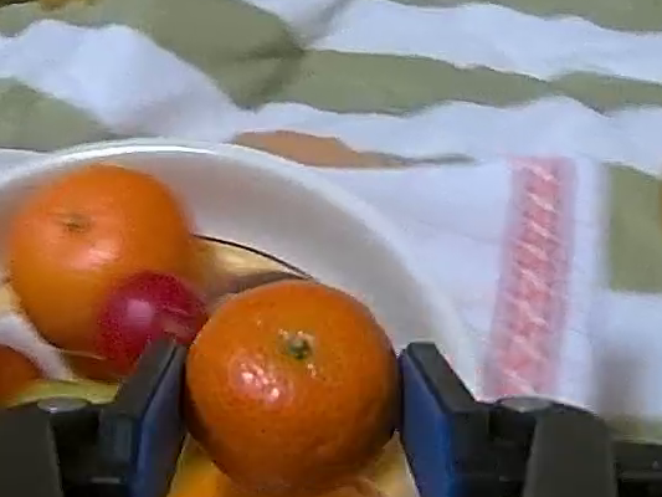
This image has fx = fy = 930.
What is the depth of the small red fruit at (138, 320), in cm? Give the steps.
Real size: about 3.1 cm
Edges: (91, 347), (197, 288)
Size in pixels = sqrt((197 - 91)^2 + (347 - 288)^2) = 121 px
Depth = focal length * real size / size in pixels = 930 * 3.1 / 121 = 23.8 cm
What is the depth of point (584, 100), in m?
0.555
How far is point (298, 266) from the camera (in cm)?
28.5
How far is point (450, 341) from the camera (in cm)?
23.4
